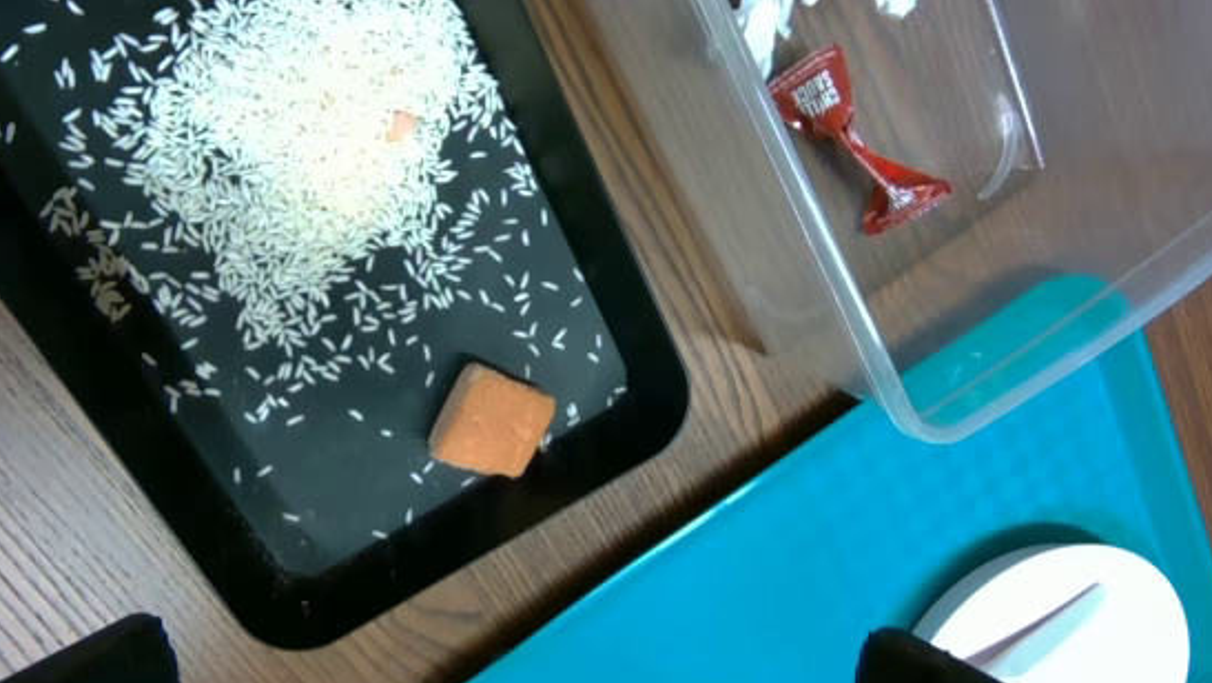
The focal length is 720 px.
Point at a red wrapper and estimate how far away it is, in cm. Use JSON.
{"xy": [812, 89], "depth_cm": 27.8}
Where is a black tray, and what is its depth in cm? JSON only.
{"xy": [320, 539], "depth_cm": 29.3}
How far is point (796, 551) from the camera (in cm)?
34.4
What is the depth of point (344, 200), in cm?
26.6
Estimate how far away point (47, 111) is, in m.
0.24
